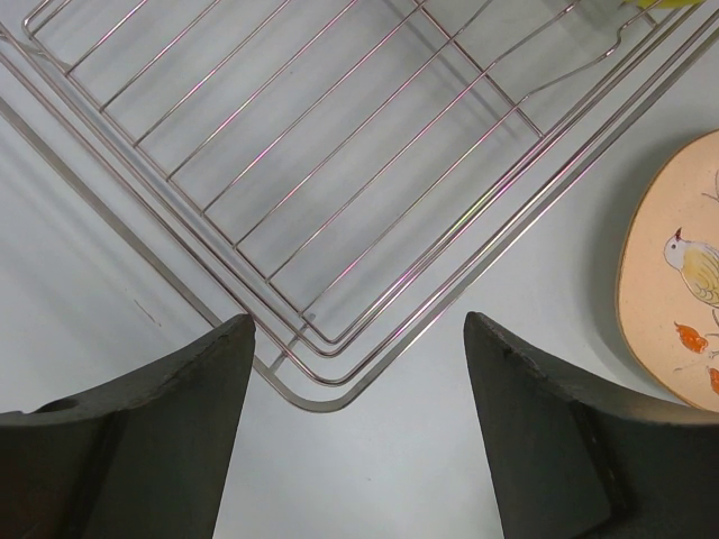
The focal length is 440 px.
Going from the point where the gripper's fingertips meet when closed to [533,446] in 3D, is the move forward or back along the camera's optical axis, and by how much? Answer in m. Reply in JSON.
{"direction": "back", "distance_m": 0.059}

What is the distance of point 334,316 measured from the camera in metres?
0.30

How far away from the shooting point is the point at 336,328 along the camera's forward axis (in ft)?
0.97

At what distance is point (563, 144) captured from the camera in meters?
0.30

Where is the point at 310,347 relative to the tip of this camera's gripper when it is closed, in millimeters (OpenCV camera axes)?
(-36, 36, 143)

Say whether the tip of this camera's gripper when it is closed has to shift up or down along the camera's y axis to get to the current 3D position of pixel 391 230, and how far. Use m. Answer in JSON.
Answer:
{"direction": "up", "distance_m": 0.044}

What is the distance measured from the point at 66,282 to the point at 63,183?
0.219 ft

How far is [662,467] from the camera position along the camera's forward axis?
0.171ft

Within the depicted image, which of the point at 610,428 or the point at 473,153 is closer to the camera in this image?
the point at 610,428

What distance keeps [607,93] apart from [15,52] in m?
0.40

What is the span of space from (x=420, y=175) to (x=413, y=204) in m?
0.02

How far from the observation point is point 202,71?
0.29 meters

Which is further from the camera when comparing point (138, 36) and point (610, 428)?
point (138, 36)

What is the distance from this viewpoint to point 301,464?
0.29 metres

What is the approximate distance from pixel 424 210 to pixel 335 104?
0.310 feet

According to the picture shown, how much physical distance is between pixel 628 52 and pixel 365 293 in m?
0.25

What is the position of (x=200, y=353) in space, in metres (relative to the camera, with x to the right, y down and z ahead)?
(-0.040, 0.020, 0.102)

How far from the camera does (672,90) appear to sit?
12.11 inches

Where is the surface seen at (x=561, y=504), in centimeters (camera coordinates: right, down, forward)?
(3.6, 4.4, 7.8)

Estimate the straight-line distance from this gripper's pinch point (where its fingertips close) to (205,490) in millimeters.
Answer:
71

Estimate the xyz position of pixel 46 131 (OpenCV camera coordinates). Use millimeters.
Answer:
(-215, -91, 284)

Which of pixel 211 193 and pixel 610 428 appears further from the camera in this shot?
pixel 211 193

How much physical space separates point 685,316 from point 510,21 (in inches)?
9.45

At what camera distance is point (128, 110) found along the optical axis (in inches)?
11.32

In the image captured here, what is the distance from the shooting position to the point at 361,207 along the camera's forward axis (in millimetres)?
297
